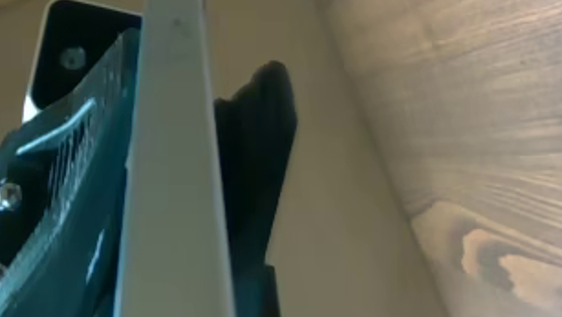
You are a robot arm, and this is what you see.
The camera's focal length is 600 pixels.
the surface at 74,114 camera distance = 0.116 metres
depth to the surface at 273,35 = 0.830 metres
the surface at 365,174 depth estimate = 0.866 metres
